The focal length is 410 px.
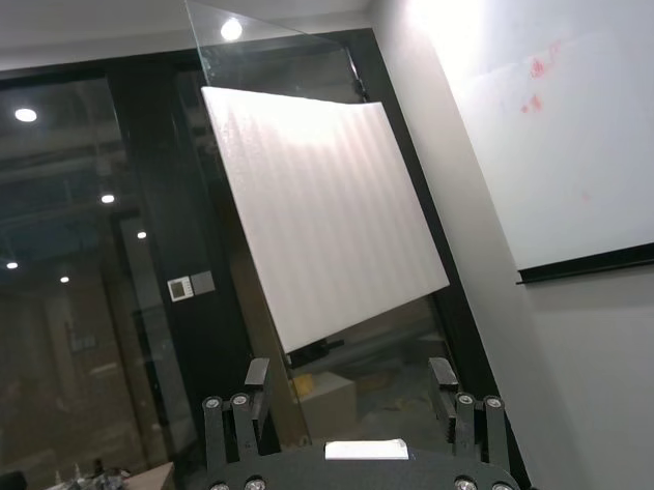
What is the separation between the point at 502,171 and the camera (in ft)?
5.234

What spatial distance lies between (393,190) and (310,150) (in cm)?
46.8

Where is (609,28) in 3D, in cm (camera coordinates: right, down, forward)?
(77.3, -59.2, 111.6)

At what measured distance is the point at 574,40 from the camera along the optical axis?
3.971ft

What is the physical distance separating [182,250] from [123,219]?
0.953ft

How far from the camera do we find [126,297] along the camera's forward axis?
65.76 inches

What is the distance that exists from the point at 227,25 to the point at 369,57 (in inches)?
30.10

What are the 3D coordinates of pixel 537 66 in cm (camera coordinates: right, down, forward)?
(69.6, -59.0, 134.7)

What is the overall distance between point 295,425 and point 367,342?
421mm

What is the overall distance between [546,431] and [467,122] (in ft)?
4.387

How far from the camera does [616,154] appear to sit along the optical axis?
1176 mm

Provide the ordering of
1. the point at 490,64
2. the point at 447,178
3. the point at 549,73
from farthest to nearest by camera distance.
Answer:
the point at 447,178 > the point at 490,64 > the point at 549,73

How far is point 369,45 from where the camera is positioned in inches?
86.56

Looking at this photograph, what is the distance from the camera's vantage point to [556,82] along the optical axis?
1.296 m

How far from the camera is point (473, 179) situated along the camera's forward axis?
5.770ft

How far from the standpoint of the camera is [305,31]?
2.110 m

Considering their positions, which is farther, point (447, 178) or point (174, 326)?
point (447, 178)

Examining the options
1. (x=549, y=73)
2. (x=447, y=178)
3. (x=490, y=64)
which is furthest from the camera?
(x=447, y=178)

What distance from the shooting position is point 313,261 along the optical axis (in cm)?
153.4

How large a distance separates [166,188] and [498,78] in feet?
4.618

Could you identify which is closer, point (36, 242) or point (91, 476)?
point (91, 476)

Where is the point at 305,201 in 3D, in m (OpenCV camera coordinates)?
(-0.085, -0.170, 1.599)

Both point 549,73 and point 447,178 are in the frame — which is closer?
point 549,73
